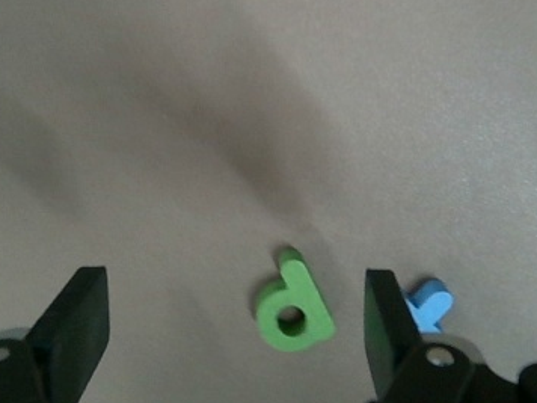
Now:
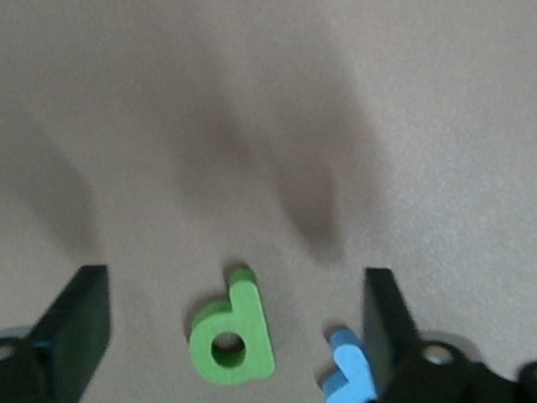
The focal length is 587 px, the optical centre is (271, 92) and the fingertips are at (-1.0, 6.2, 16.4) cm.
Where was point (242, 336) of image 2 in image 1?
[301, 307]
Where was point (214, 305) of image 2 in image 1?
[272, 285]
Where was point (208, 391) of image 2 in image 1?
[282, 358]
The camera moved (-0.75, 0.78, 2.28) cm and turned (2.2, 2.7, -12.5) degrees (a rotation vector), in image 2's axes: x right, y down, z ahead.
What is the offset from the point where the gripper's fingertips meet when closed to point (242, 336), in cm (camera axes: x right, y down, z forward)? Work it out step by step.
Match in image 1: (301, 307)
Lens distortion: small
Without the rotation = (301, 307) rotated by (-2.2, -2.7, 12.5) degrees = (223, 331)
Parallax in x = 223 - 242 = -19 px
Pixels from centre = 223 - 271 = -48 px
Depth = (focal length × move right - pixels from centre × move ahead) / parallax = (587 × (-0.75) - (-48) × 2.28) / (-19) = (-440.25 - (-109.44)) / (-19) = -330.81 / (-19) = 17.4 cm
Right of the camera = (x - centre x) × depth / focal length = (242 - 271) × 17.4 / 587 = -0.9 cm
Down from the camera = (y - centre y) × depth / focal length = (336 - 92) × 17.4 / 587 = 7.2 cm
Offset = (right, down, depth) - fingertips = (-0.9, 7.2, 17.4) - (-1.0, 6.2, 16.4) = (0.1, 1.0, 1.0) cm
Between the fingers? maybe
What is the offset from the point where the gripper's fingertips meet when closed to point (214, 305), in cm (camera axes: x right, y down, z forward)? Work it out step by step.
Match in image 1: (272, 285)
Lens distortion: small
Without the rotation = (272, 285) rotated by (-2.2, -2.7, 12.5) degrees = (199, 303)
Parallax in x = 199 - 214 = -15 px
Pixels from centre = 199 - 271 = -72 px
Depth = (focal length × move right - pixels from centre × move ahead) / parallax = (587 × (-0.75) - (-72) × 2.28) / (-15) = (-440.25 - (-164.16)) / (-15) = -276.09 / (-15) = 18.4 cm
Right of the camera = (x - centre x) × depth / focal length = (214 - 271) × 18.4 / 587 = -1.8 cm
Down from the camera = (y - centre y) × depth / focal length = (305 - 92) × 18.4 / 587 = 6.7 cm
Offset = (right, down, depth) - fingertips = (-1.8, 6.7, 18.4) - (-1.0, 6.2, 16.4) = (-0.8, 0.5, 2.0) cm
Between the fingers? no
